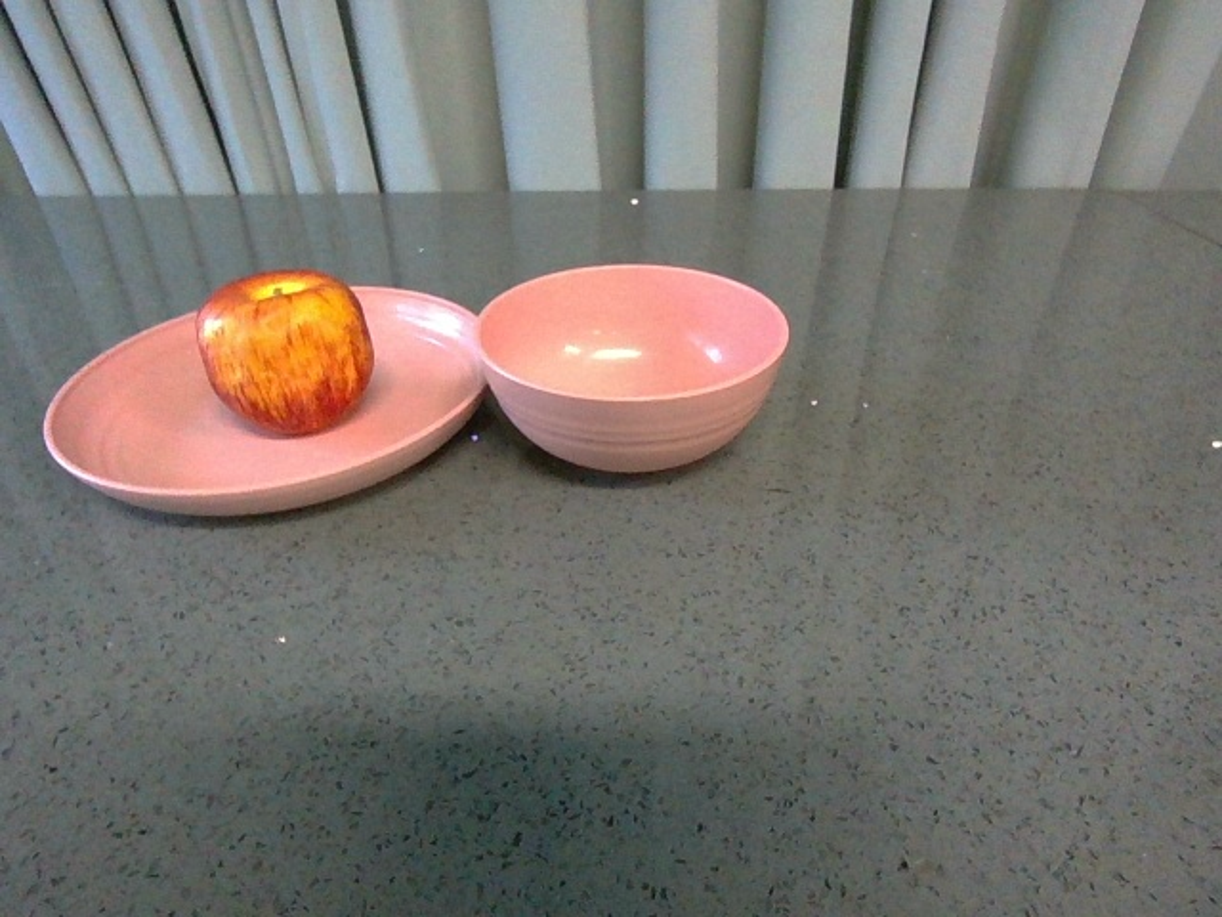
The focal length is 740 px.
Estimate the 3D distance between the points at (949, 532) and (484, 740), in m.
0.196
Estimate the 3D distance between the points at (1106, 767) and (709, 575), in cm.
13.0
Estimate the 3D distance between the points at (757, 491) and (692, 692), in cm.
11.0
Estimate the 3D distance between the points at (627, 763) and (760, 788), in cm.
3.8
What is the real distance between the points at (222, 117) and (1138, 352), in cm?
74.3
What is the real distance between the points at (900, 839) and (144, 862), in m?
0.195
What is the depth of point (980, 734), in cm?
21.9
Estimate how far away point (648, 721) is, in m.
0.224
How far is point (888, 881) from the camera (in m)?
0.186
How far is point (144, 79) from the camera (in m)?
0.643
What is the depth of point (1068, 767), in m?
0.211
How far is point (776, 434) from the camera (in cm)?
35.6
